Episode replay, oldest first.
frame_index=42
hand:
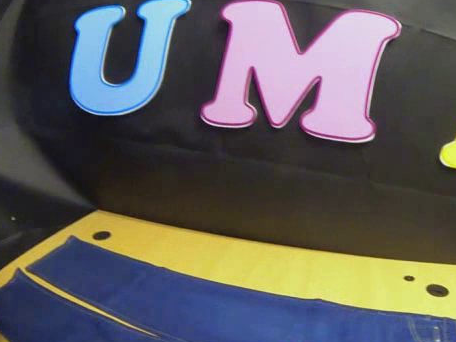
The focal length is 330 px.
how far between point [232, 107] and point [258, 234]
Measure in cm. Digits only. 35.5
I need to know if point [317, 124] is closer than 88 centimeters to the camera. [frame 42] yes
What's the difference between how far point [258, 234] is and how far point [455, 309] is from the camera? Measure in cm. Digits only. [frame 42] 33.7
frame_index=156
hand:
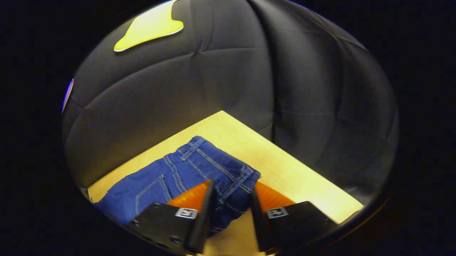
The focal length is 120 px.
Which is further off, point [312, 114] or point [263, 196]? point [312, 114]
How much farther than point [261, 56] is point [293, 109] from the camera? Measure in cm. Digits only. 8.9
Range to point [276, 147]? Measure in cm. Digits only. 21.6
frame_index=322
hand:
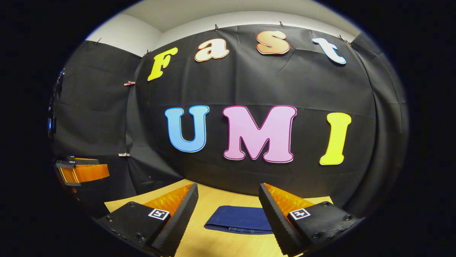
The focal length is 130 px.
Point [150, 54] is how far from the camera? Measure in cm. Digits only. 100.1
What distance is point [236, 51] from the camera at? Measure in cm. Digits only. 64.7
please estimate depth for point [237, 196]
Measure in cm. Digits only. 69.9
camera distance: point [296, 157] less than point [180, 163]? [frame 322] yes
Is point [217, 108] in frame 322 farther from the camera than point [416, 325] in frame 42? yes
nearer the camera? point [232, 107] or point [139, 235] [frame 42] point [232, 107]
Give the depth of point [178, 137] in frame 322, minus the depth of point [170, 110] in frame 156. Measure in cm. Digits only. 47.0
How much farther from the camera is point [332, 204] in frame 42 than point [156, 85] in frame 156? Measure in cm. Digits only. 48.8
